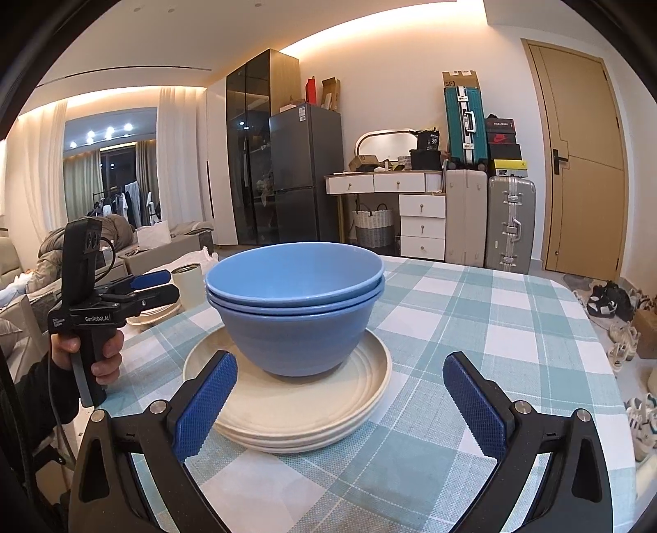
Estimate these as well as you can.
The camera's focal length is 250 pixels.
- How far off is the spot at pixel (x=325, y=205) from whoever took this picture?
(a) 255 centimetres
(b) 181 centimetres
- a
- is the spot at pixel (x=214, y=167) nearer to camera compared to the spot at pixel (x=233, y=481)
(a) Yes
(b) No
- b
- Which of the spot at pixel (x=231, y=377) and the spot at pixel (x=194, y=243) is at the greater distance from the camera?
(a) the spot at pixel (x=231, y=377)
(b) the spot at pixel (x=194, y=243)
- b
